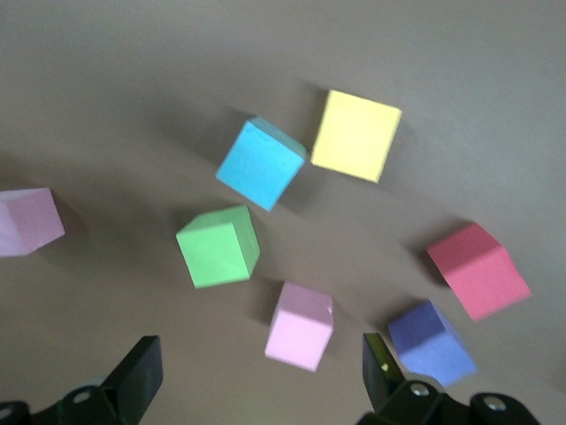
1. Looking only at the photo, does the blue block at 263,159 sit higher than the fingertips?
Yes.
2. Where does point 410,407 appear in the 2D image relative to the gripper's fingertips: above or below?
Point 410,407 appears below the gripper's fingertips in the 2D image.
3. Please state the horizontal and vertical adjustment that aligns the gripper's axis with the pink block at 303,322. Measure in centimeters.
Move the gripper 3.2 cm right and 7.5 cm down.
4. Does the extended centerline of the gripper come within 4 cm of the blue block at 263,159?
No.
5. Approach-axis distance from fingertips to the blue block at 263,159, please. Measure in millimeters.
149 mm.
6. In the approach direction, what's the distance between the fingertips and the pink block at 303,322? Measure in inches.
7.3 in from the fingertips.
